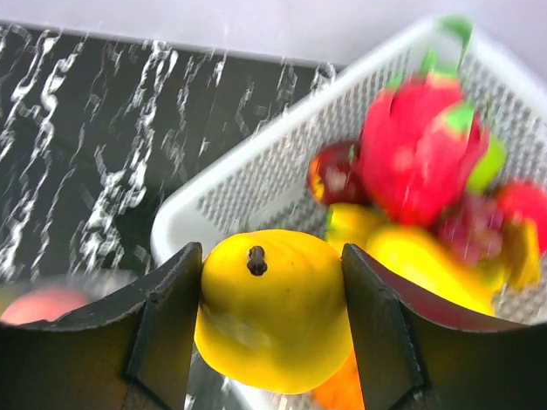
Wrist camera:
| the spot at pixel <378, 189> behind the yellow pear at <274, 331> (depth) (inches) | 5.8 |
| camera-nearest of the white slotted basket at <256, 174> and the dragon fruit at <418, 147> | dragon fruit |
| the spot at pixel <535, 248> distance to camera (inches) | 9.8 |
